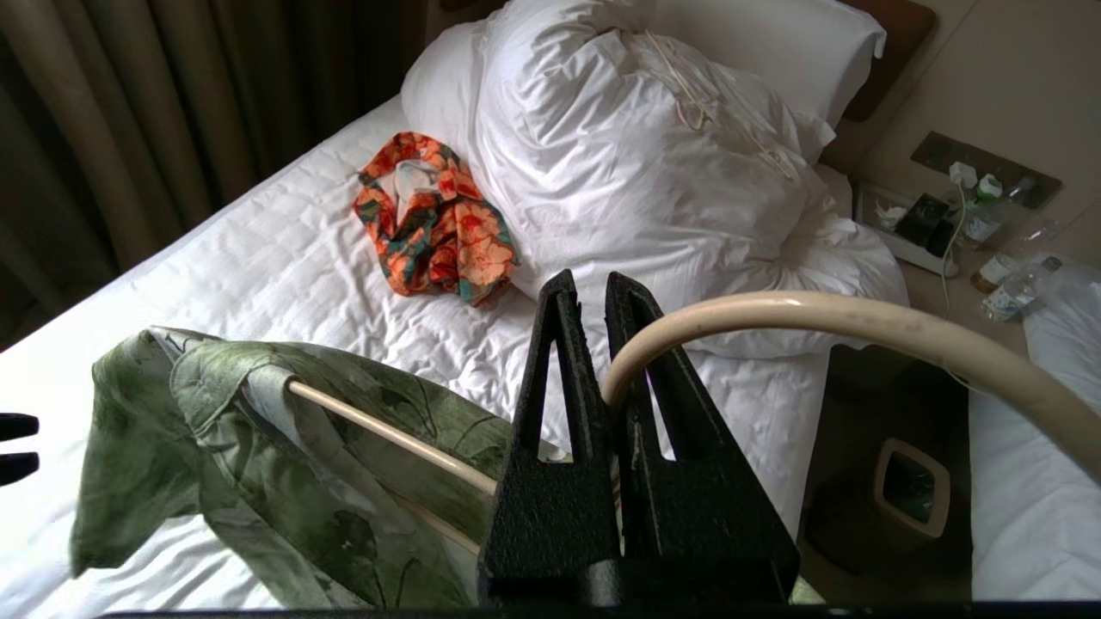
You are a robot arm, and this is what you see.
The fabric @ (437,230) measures 23 centimetres across.
